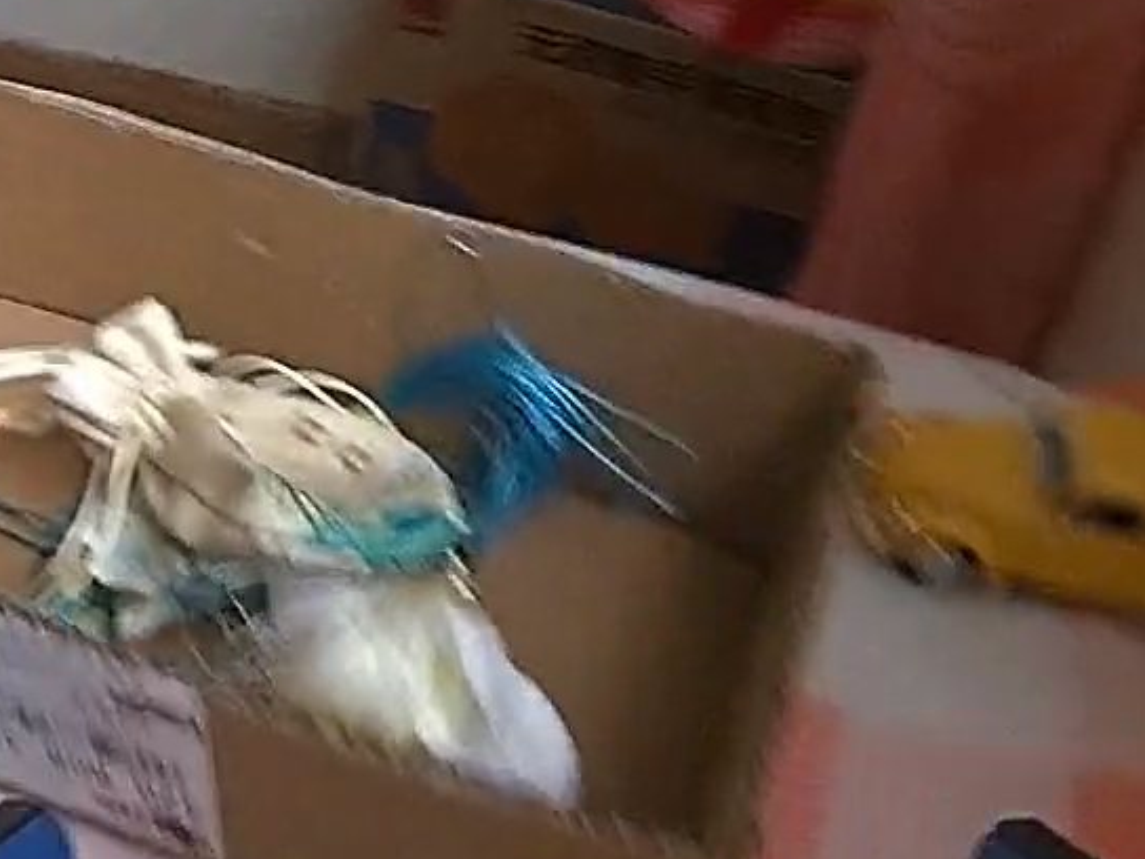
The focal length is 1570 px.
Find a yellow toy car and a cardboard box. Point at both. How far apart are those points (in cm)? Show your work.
Yellow toy car: pixel (1089, 502), depth ≈ 37.0 cm
Cardboard box: pixel (13, 217), depth ≈ 37.3 cm
Offset across the image ≈ 27.5 cm
Depth offset = 37.3 − 37.0 = 0.3 cm
Total distance = √(offset across the image² + depth offset²) = √(27.5² + 0.3²) = 27.5 cm
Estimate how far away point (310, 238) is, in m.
0.355
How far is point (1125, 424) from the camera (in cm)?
38.1
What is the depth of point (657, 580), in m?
0.357
